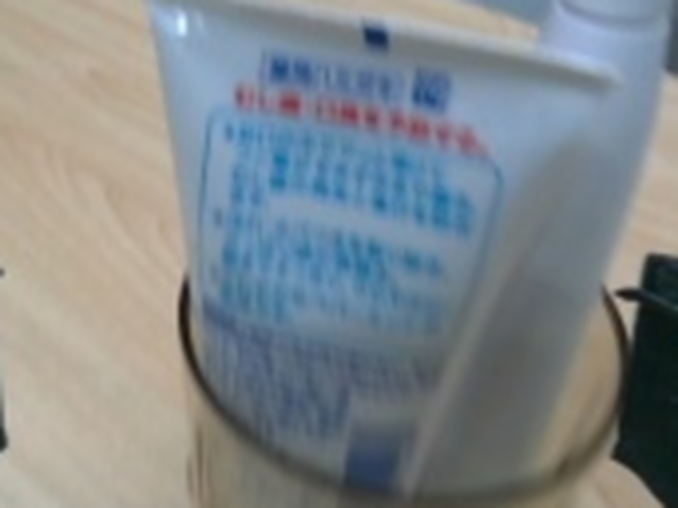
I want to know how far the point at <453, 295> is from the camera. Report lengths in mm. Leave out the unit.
126
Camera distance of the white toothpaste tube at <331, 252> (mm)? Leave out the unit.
125
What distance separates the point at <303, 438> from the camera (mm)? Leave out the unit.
142
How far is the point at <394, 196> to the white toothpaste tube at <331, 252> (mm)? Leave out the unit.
12
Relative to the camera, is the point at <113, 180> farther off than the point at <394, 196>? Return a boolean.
True
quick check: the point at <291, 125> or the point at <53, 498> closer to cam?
point at <291, 125>
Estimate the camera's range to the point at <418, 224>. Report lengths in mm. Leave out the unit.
122
